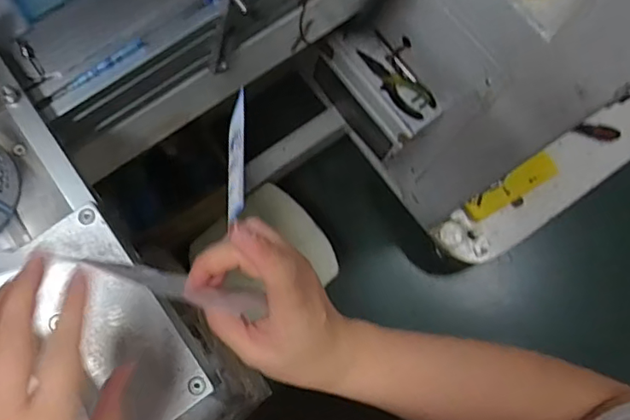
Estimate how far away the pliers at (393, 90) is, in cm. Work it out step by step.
Opposite edges: (357, 51), (422, 119)
Physical size across the line of sight ≈ 15.8 cm
Apparent size = √((422 − 357)² + (119 − 51)²) = 94 px
Focal length ≈ 540 px
Distance from the camera = focal length × physical size / apparent size = 540 × 15.8 / 94 = 90.8 cm
